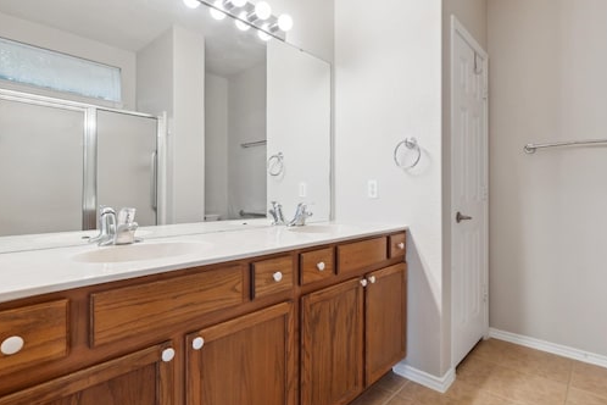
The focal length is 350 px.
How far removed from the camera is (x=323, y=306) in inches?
56.3

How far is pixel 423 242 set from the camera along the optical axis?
1.89 meters

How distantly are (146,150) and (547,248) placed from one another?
2.42m

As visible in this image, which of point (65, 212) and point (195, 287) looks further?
point (65, 212)

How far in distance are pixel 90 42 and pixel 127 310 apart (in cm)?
105

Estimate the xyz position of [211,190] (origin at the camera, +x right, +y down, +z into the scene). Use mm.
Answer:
(-441, -59, 1739)

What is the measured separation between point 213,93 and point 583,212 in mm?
2265

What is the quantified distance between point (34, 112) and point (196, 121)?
0.61 metres

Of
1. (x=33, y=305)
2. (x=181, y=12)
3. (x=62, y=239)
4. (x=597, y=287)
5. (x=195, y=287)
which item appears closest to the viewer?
(x=33, y=305)

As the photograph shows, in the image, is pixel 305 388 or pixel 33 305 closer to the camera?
pixel 33 305

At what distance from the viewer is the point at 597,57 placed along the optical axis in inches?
78.5

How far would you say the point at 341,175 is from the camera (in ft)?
7.38

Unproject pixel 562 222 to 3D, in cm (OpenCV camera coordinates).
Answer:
(165, 13, 216)

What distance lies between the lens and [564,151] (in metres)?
2.13

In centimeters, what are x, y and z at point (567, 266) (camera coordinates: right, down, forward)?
(167, 40, 215)

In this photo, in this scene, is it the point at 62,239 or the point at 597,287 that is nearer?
the point at 62,239

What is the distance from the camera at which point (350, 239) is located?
1.55 metres

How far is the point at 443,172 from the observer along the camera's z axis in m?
1.80

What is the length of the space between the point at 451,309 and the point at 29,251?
1.91 m

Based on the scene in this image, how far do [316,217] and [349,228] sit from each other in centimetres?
42

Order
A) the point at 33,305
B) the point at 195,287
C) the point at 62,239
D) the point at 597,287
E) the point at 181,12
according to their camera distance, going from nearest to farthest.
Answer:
the point at 33,305, the point at 195,287, the point at 62,239, the point at 181,12, the point at 597,287

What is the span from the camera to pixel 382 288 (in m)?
1.76

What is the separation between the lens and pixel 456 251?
1.99m
